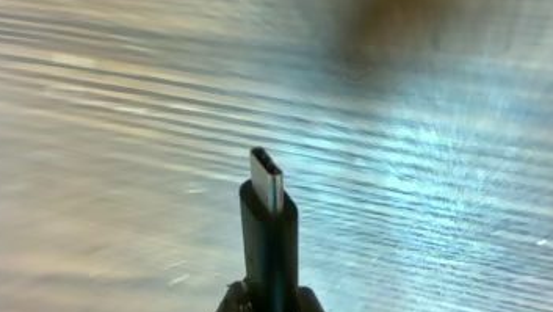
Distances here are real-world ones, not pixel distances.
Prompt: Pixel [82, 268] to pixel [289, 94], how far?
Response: 11.9 centimeters

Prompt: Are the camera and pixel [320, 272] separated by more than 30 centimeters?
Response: no

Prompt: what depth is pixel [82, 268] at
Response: 19.9 centimeters

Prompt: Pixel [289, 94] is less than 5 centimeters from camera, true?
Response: no

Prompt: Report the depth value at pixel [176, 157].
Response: 15.3 centimeters

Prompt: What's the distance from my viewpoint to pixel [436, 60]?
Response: 11.4 centimeters

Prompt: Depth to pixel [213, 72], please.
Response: 13.3 centimeters

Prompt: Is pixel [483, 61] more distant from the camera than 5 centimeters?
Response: yes

